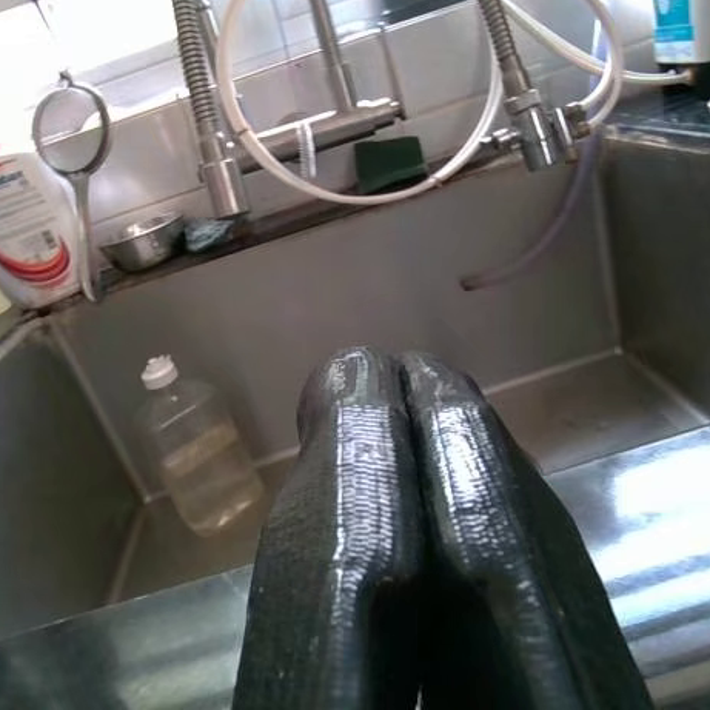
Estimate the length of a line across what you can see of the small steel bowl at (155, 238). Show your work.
True size ~ 7.1 cm
Edge pixels: (112, 260), (182, 225)
Size in the image = sqrt((182 - 112)**2 + (260 - 225)**2) = 78 px
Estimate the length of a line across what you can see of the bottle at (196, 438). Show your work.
True size ~ 7.4 cm
Edge pixels: (156, 459), (232, 421)
Size in the image = sqrt((232 - 156)**2 + (459 - 421)**2) = 85 px
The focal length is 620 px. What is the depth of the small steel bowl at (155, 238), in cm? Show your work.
Distance from the camera = focal length * true size / size in the image = 620 * 7.1 / 78 = 56.4 cm
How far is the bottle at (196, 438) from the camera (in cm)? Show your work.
Distance from the camera = focal length * true size / size in the image = 620 * 7.4 / 85 = 54.0 cm
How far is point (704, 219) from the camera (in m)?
0.411
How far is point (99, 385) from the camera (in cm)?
59.3
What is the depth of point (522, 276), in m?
0.583
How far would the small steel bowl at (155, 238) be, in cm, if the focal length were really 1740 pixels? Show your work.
Distance from the camera = focal length * true size / size in the image = 1740 * 7.1 / 78 = 158.4 cm
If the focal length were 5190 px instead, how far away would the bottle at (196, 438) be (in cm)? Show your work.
Distance from the camera = focal length * true size / size in the image = 5190 * 7.4 / 85 = 451.8 cm
